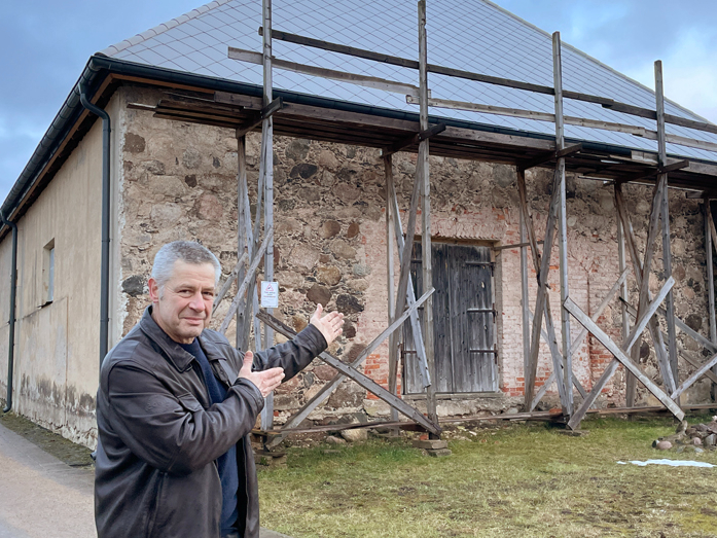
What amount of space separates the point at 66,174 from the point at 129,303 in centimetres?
362

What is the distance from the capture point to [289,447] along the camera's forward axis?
7.34 m

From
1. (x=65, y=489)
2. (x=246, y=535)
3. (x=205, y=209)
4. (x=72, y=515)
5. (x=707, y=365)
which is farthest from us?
(x=707, y=365)

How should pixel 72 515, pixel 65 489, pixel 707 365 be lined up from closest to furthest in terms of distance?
pixel 72 515, pixel 65 489, pixel 707 365

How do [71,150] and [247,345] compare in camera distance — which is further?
[71,150]

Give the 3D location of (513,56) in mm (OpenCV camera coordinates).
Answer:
(2316, -3176, 11229)

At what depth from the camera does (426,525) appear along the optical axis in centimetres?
468

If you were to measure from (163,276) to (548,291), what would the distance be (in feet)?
26.5

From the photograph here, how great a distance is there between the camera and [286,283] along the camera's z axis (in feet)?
25.8

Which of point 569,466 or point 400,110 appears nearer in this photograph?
point 569,466

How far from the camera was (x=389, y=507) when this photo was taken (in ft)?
17.0

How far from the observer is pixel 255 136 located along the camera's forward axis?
7778mm

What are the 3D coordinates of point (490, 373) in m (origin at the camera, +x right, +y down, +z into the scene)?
(1.62, 1.29, 9.27)

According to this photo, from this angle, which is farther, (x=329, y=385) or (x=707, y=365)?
(x=707, y=365)

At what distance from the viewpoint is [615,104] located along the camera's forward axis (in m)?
8.57

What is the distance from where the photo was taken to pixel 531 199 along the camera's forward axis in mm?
9532

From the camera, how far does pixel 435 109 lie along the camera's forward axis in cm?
872

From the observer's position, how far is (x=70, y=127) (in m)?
8.86

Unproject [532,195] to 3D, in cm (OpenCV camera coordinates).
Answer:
(221, -93, 956)

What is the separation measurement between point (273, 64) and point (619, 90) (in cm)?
718

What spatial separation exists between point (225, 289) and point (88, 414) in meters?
2.29

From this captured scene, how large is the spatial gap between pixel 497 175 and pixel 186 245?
25.1 feet

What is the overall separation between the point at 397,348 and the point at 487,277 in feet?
6.34
